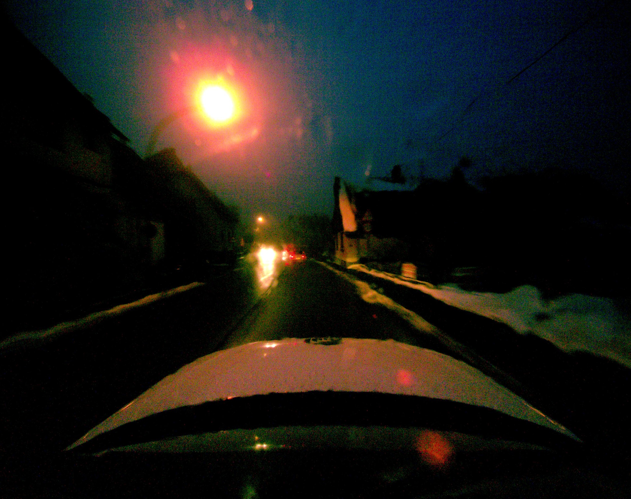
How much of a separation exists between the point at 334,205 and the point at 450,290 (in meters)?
16.0

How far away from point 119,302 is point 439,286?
32.7 feet

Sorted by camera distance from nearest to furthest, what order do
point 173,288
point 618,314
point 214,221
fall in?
point 618,314 < point 173,288 < point 214,221

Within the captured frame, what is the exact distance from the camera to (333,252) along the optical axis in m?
26.0

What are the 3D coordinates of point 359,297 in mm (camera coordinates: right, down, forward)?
(1204, 1483, 7252)

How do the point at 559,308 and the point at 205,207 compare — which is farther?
the point at 205,207

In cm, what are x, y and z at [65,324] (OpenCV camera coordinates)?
(-559, 165, 520)

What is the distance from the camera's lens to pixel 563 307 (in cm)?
601

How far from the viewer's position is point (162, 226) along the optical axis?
14157 millimetres

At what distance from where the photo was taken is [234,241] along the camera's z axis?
76.4ft

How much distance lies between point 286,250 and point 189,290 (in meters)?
29.8

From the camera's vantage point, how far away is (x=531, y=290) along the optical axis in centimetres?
725

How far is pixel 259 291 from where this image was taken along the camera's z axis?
28.8ft

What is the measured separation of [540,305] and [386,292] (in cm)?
384

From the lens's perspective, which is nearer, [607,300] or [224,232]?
[607,300]

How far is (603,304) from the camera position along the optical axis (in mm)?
6527

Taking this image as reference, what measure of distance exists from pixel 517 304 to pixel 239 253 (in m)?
21.8

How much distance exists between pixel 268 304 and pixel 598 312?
8.08m

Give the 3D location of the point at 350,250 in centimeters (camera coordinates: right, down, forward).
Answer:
(211, 18, 1651)

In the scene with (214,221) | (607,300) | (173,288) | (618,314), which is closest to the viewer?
(618,314)

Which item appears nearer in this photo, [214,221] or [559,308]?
[559,308]

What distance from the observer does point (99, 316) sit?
5.89m

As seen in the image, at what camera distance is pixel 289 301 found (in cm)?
708
